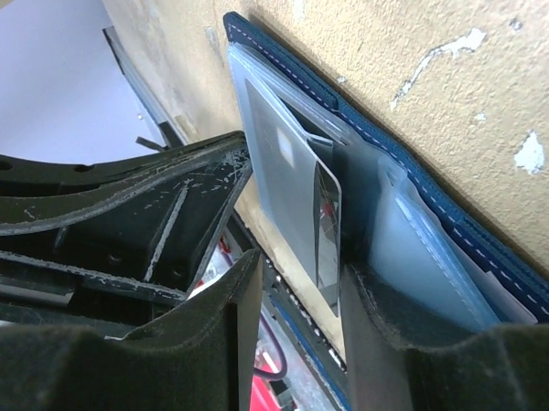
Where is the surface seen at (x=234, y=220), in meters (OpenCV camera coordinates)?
(-0.035, 0.014, 0.360)

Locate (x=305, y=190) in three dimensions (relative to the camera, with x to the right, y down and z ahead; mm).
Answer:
(10, -5, 130)

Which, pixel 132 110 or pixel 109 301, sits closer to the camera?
pixel 109 301

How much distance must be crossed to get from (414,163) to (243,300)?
52mm

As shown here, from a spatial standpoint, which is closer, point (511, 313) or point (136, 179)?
point (511, 313)

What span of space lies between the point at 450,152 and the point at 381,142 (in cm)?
1.8

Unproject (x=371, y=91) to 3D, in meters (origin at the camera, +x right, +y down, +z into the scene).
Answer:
(0.023, -0.027, 0.095)

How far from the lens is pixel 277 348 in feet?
1.496

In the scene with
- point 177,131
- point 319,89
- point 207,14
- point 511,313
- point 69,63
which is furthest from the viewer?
point 69,63

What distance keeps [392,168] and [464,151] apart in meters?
0.018

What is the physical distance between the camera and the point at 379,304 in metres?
0.089

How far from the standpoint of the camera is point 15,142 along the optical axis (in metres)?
0.595

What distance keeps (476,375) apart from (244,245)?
0.311 metres

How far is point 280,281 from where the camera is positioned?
1.018 ft

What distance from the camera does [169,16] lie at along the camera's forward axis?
227 mm

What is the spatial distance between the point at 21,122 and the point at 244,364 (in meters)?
0.608

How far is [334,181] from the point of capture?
106 mm

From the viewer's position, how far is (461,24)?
63 millimetres

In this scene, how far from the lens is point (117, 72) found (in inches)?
23.76

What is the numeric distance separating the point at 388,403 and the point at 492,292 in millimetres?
34

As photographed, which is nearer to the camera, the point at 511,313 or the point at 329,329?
the point at 511,313

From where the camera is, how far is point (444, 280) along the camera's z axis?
0.281ft

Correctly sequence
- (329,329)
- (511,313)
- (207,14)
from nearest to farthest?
(511,313) → (207,14) → (329,329)
